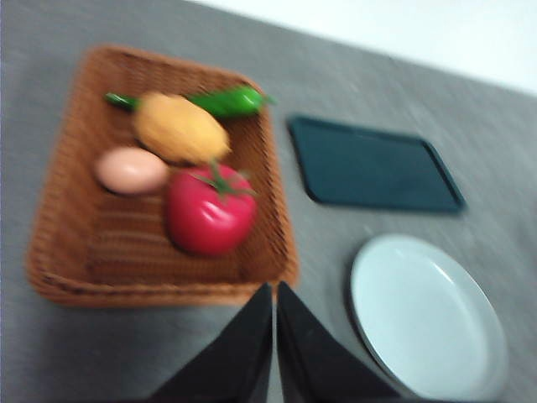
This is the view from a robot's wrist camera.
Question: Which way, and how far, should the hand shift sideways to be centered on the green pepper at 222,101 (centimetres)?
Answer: Approximately 5.9 cm left.

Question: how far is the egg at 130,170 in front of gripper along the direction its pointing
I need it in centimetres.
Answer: The egg at 130,170: 22.2 cm.

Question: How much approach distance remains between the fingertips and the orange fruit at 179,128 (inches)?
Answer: 10.3 in more.

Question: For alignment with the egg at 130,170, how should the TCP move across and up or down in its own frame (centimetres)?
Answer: It's 12.9 cm left and 2.1 cm down.

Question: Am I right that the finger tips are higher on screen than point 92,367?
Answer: Yes.

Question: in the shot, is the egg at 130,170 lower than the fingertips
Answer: No.

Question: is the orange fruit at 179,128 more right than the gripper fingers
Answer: No.

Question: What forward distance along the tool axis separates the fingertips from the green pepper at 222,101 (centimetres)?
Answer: About 33.0 cm.

